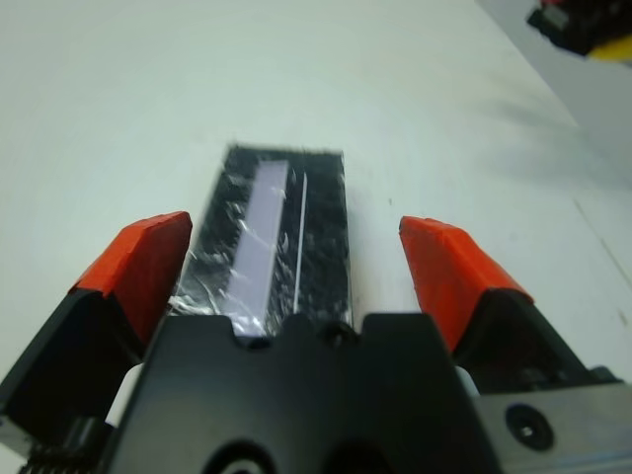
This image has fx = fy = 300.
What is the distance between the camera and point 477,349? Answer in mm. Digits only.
79
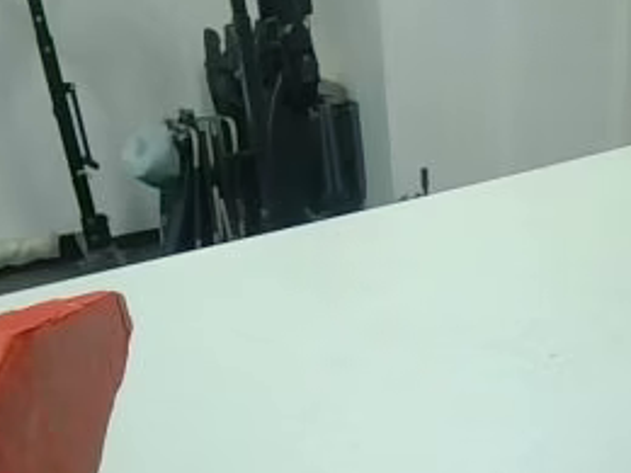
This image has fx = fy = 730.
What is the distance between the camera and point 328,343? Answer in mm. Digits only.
444
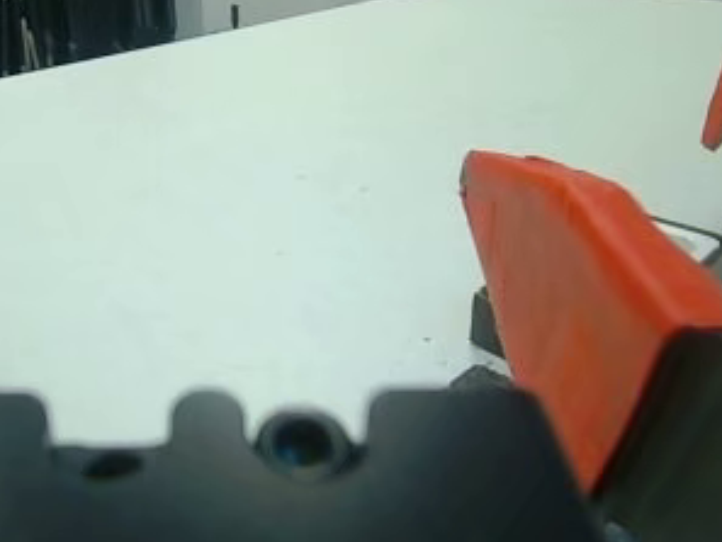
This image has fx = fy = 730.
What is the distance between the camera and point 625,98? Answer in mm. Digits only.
587
